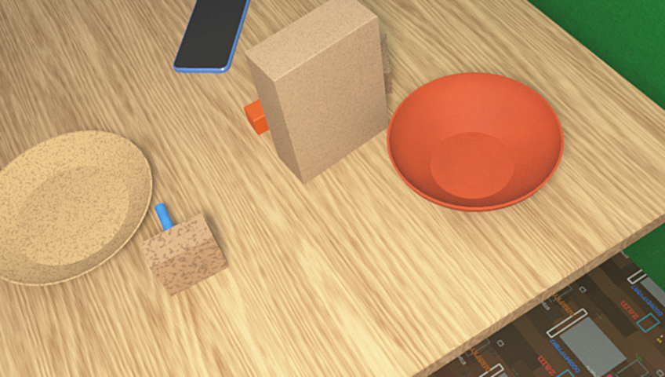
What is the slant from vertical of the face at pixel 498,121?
about 49 degrees
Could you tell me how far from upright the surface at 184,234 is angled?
about 90 degrees
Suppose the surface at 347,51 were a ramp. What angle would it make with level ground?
about 90 degrees
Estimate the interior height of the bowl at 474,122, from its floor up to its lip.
about 4.8cm
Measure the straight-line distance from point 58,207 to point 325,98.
about 33.3cm
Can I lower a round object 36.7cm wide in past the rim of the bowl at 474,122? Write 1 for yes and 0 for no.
0
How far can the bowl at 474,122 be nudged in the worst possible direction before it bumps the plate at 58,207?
about 25.6cm
